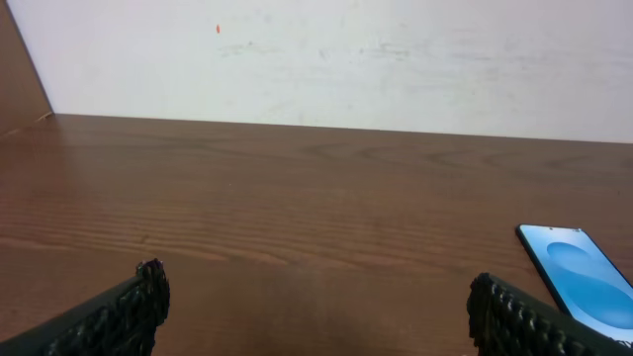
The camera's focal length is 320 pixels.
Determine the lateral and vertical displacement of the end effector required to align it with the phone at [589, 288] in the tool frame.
right: 24.9 cm, then down: 14.7 cm
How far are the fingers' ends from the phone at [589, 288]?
32.5 cm
